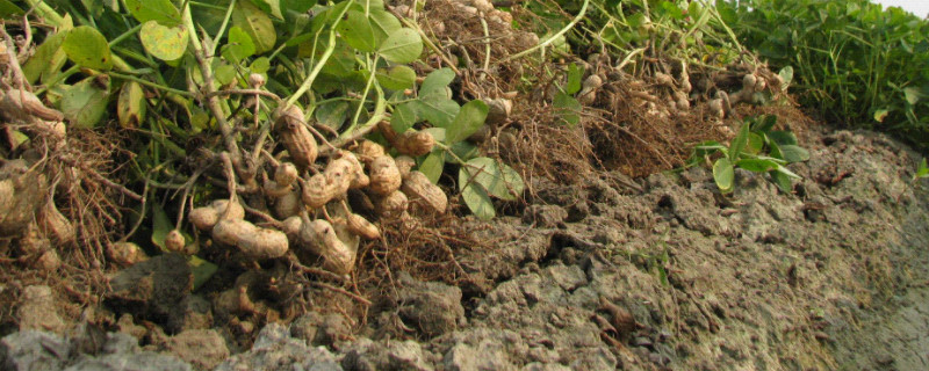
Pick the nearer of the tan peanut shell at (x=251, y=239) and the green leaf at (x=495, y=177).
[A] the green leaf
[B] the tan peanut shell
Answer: B
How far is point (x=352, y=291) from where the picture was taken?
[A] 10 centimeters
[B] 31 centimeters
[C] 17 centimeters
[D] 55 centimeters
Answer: D
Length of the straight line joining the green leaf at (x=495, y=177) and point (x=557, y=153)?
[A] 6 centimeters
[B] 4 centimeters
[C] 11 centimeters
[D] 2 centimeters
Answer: A
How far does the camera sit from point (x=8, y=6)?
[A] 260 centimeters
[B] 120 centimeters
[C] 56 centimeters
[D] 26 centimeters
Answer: C
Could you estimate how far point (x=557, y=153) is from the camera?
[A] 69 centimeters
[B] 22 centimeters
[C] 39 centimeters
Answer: A
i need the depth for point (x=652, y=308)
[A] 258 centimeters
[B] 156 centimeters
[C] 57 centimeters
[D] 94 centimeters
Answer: C
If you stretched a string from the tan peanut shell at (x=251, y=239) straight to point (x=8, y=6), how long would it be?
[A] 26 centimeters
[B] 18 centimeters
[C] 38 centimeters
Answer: B
